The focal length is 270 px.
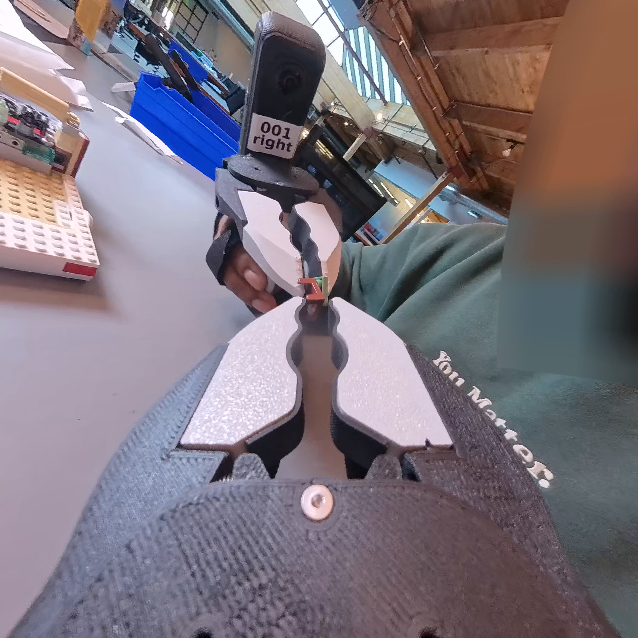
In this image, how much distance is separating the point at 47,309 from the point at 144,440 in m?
0.159

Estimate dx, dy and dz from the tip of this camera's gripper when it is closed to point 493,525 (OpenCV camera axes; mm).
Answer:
(31, 45, -97)

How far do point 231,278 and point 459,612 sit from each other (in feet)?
0.597

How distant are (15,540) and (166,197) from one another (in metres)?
0.386

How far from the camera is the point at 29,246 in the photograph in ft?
0.506

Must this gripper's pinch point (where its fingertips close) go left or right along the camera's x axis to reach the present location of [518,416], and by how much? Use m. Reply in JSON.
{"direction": "right", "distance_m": 0.158}

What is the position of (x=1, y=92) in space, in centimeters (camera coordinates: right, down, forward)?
(-21.0, -15.0, 17.7)

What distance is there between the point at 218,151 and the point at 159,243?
1.452ft

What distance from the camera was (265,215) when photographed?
0.169 m

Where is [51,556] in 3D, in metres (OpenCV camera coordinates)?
(-0.100, 0.088, 0.100)

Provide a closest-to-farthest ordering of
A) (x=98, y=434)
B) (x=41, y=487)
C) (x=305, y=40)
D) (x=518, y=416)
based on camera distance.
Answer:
(x=41, y=487)
(x=98, y=434)
(x=305, y=40)
(x=518, y=416)

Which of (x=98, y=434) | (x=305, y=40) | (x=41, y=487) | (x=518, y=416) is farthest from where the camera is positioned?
(x=518, y=416)

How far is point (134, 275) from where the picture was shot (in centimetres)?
22.9

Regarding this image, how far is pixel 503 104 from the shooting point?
12.486 feet

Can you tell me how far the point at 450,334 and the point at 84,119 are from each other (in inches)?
21.68

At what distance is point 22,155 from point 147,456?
10.60 inches

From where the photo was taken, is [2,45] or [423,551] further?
[2,45]

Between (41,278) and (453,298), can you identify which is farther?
(453,298)

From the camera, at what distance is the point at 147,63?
2154mm

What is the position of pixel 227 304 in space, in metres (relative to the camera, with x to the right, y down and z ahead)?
(-0.100, -0.016, 0.292)

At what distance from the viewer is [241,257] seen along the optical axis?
0.176m

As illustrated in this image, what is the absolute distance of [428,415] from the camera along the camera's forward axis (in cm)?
7.1

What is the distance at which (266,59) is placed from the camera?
0.541 ft

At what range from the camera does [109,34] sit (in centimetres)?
82.6

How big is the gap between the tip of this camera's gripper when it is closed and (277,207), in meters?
0.080

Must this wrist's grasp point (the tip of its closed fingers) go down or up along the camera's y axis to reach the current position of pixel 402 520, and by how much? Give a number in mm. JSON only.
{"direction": "down", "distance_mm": 45}

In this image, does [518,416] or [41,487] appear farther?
[518,416]
